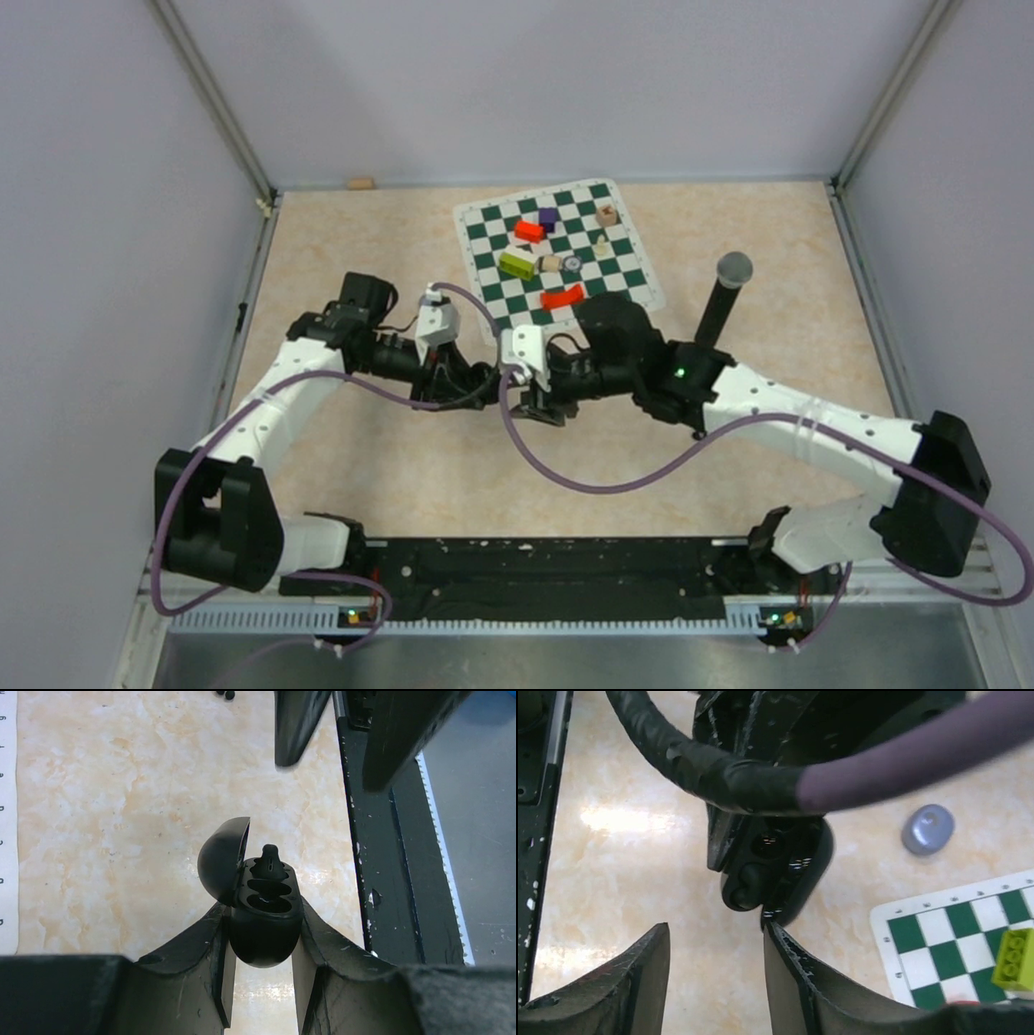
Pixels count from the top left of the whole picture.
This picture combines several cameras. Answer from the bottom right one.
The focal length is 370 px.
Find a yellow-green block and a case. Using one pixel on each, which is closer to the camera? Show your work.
Yellow-green block: at (1017, 959), depth ≈ 38.1 cm
Case: at (779, 865), depth ≈ 17.3 cm
Comparison: 17.3 < 38.1
Closer: case
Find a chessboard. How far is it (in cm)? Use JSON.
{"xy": [980, 938], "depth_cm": 40.6}
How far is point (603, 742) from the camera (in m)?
0.391
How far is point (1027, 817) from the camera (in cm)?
46.6
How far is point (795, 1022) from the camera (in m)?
0.088
